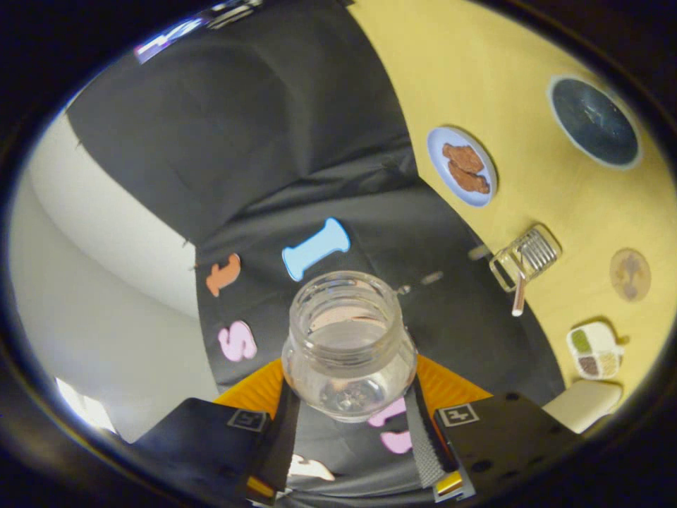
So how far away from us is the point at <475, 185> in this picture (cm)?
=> Approximately 38.1 cm
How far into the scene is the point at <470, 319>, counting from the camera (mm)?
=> Approximately 559 mm
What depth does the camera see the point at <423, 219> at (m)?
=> Approximately 0.758 m
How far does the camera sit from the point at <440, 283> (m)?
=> Approximately 0.647 m
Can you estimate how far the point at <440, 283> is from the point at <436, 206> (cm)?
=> Approximately 31.4 cm
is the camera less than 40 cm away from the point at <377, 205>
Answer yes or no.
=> No
